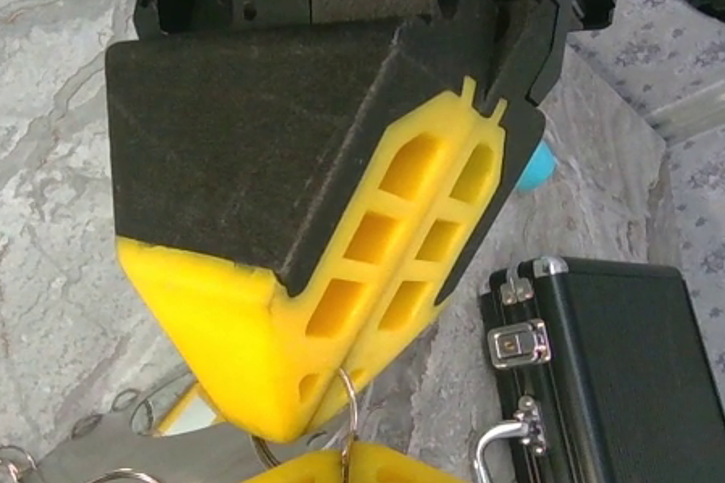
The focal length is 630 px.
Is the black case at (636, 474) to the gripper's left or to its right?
That's right.

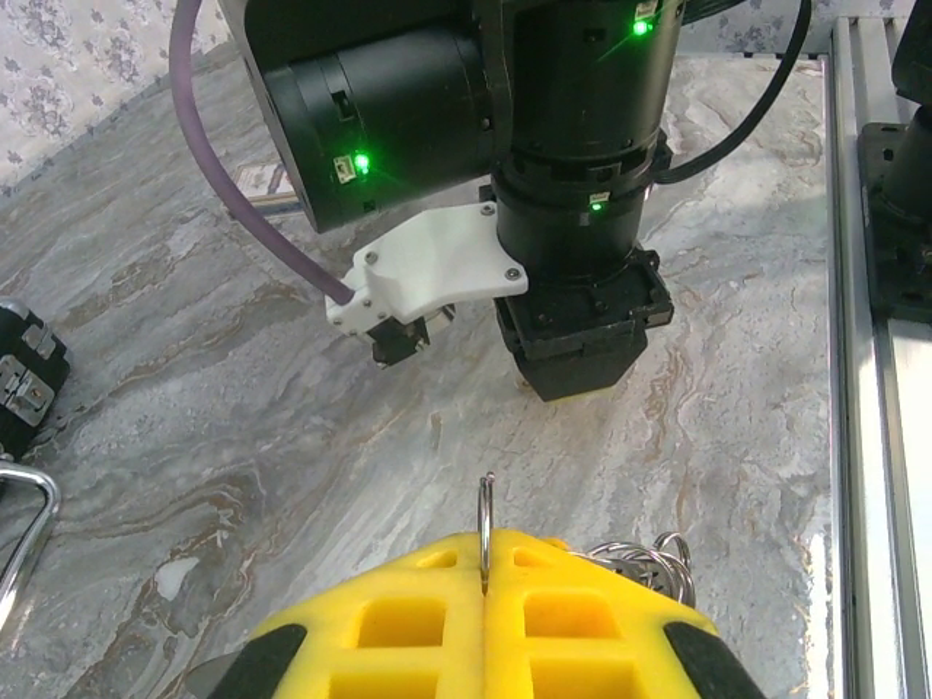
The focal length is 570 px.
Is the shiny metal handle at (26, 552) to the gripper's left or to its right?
That's left.

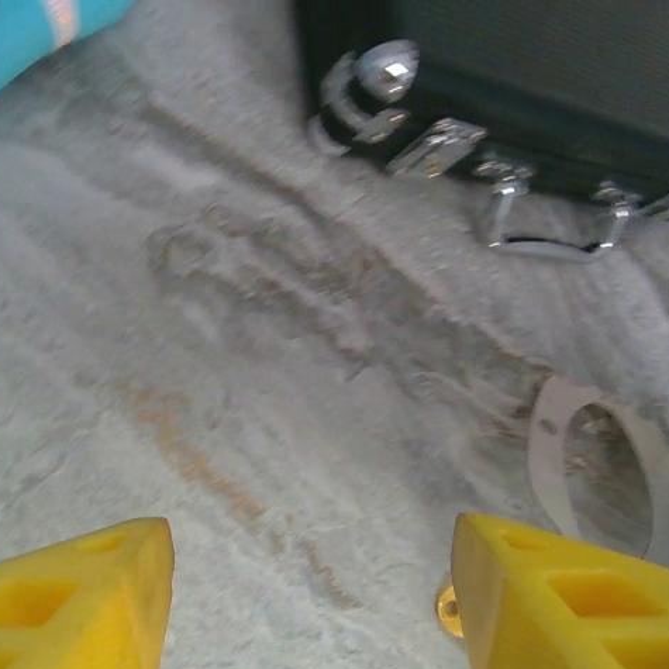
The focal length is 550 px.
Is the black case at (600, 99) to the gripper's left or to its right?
That's right.

